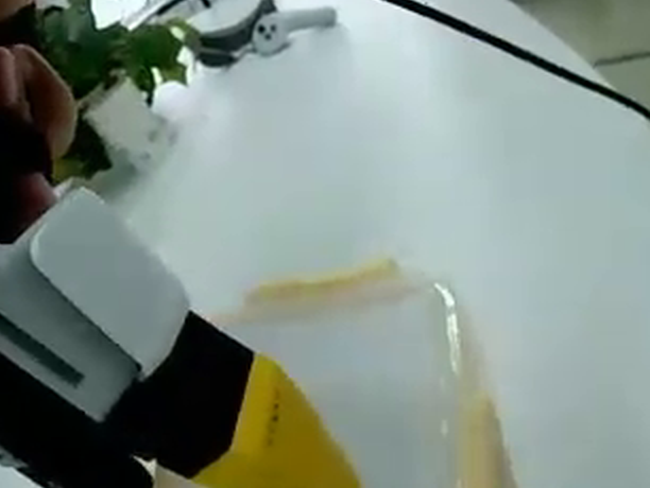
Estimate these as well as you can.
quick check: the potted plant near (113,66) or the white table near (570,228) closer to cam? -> the white table
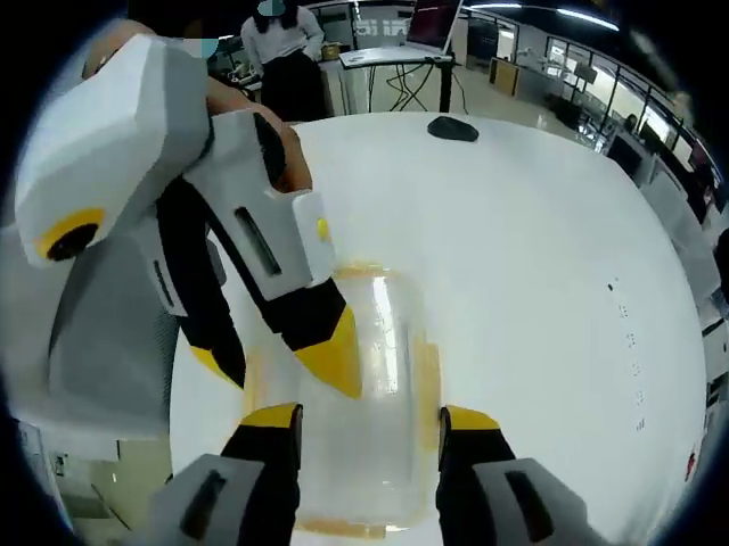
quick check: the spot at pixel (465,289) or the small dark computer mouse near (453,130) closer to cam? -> the spot at pixel (465,289)
